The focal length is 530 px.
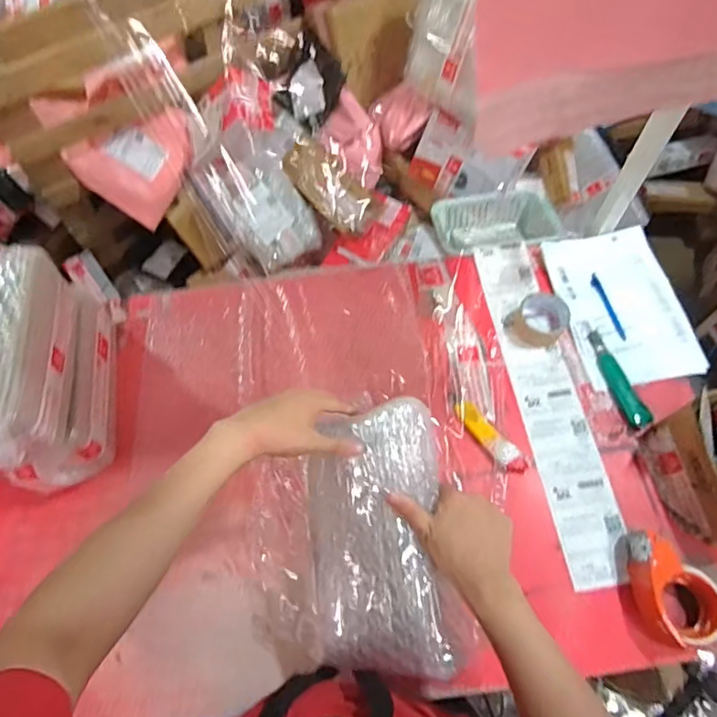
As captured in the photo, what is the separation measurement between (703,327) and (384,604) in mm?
1707

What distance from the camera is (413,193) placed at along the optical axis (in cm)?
149.5

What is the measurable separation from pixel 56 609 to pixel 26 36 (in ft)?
4.181

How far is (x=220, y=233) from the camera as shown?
5.026 ft

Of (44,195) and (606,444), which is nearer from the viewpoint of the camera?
(606,444)

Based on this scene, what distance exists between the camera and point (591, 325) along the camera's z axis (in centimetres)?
94.9

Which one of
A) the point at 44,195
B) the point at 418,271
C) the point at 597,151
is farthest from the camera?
the point at 597,151

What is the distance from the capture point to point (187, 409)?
0.914 m

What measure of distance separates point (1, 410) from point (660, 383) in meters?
0.981

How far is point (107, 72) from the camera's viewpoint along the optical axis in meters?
1.422

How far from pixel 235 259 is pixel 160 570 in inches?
44.90

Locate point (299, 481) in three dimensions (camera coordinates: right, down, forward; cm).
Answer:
(-7.8, 16.2, 69.8)

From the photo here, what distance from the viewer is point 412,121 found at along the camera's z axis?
1.414 m

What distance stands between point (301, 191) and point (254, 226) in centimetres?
16.2

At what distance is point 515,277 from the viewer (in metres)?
1.005

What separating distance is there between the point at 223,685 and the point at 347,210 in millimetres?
1106

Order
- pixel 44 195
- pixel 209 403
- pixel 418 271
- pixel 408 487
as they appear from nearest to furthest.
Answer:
pixel 408 487 < pixel 209 403 < pixel 418 271 < pixel 44 195

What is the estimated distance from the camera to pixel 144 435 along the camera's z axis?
2.915ft

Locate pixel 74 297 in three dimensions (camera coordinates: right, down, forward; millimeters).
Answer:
(-441, -94, 822)

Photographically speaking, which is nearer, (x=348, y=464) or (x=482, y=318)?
(x=348, y=464)

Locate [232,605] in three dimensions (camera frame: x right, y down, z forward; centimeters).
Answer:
(-18.2, 35.8, 76.6)

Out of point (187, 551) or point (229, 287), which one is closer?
point (187, 551)

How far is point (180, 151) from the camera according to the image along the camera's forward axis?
1567 mm
